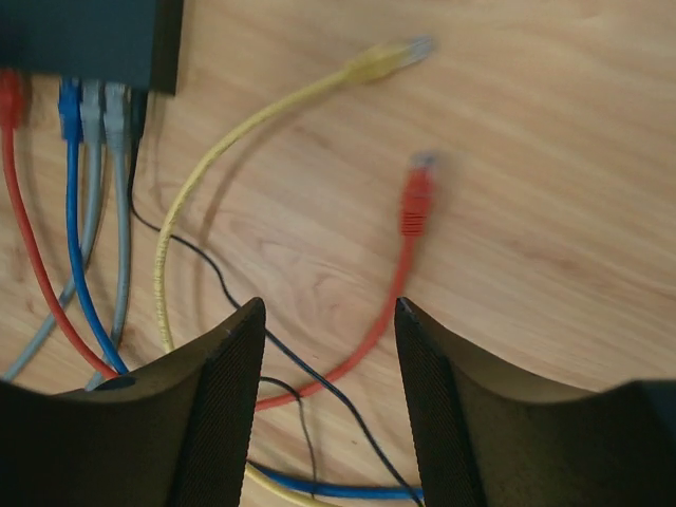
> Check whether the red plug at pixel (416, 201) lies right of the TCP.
Yes
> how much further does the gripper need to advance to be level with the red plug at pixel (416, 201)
2.8in
